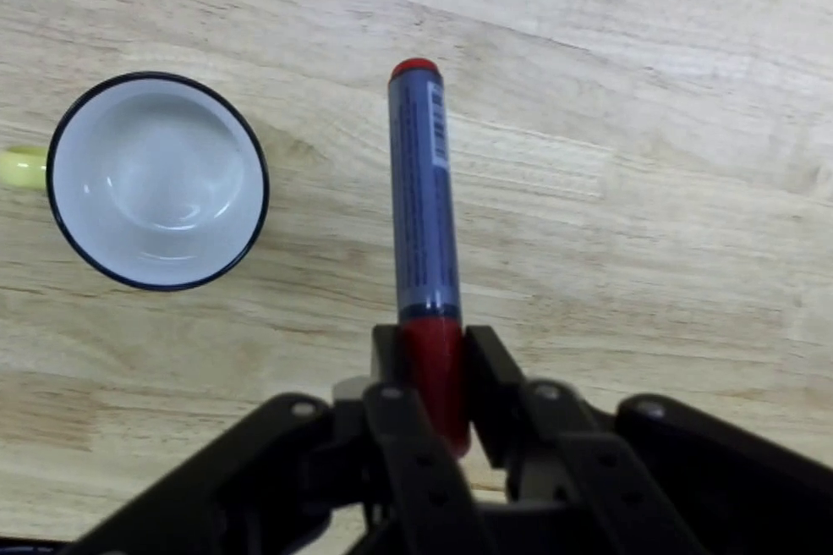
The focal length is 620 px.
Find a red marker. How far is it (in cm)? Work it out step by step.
Location: (424, 191)
Edge pixels: (395, 260), (455, 256)
Size in the image = √((455 − 395)² + (260 − 256)²) = 60 px
True size ≈ 1.7 cm
Distance from the camera = focal length × true size / size in the image = 620 × 1.7 / 60 = 17.6 cm
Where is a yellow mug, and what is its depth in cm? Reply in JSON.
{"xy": [167, 187], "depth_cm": 35.0}
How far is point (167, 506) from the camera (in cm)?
9.4
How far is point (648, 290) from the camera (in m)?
0.429
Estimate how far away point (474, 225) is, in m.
0.395
